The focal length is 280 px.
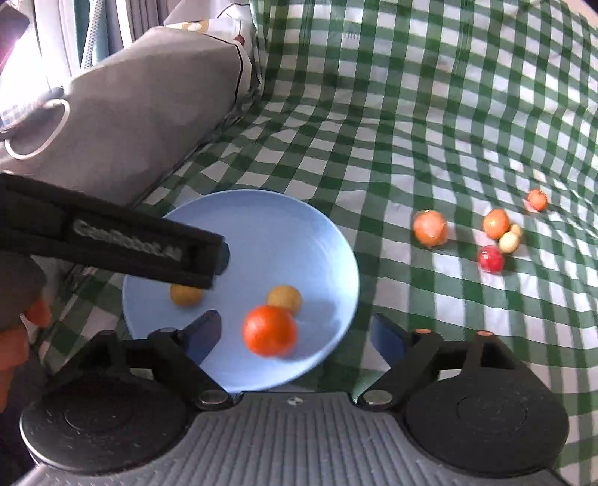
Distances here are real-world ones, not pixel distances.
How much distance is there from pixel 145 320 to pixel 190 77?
0.337 metres

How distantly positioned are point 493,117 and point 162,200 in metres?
0.574

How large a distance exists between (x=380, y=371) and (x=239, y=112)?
18.79 inches

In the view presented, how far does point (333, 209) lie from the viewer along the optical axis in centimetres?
32.0

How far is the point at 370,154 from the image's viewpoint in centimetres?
39.4

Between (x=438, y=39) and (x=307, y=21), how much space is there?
0.770 feet

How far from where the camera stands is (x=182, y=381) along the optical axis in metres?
0.062

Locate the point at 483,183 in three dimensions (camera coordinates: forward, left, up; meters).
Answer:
(0.367, -0.295, 0.109)

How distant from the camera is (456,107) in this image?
398mm

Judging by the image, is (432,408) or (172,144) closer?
(432,408)

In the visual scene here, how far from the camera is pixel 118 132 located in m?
0.252

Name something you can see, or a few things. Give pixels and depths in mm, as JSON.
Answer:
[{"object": "orange fruit", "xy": [269, 330], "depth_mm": 194}]

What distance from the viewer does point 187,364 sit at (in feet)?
0.229

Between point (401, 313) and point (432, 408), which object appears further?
point (401, 313)

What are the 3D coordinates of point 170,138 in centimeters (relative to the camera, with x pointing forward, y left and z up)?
(33.7, 18.1, 15.9)

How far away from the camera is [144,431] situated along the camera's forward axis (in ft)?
0.134

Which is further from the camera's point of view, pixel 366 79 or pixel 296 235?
pixel 366 79

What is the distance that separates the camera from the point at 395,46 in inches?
14.32
